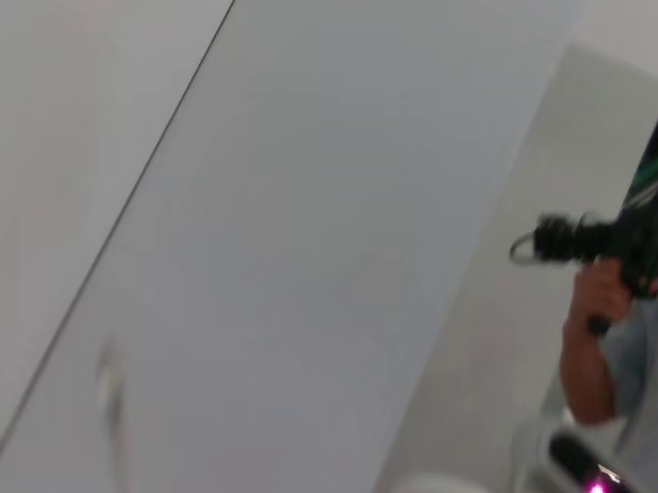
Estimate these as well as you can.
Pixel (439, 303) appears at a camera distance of 79 centimeters.
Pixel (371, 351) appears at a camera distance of 78 centimeters.
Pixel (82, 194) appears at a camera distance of 70 centimeters.
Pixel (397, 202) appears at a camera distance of 80 centimeters.
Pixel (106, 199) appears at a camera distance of 75 centimeters.
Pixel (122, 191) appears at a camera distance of 77 centimeters.
